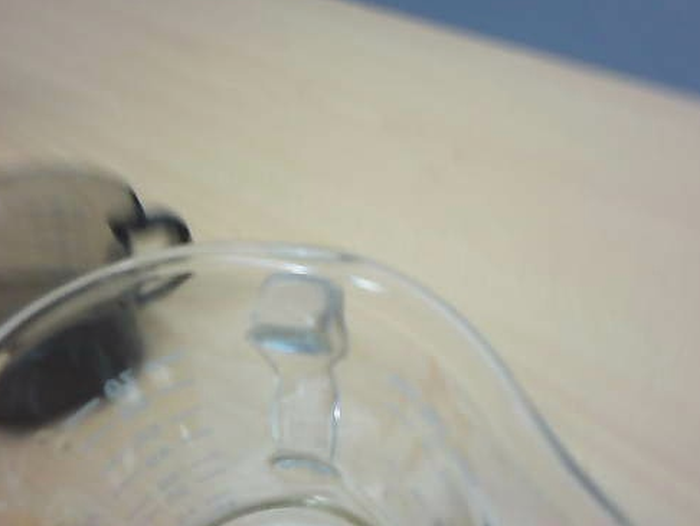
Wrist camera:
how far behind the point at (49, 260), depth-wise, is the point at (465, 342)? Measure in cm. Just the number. 4.8
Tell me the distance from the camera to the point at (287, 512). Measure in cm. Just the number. 18.8
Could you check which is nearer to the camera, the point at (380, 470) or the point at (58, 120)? point at (380, 470)
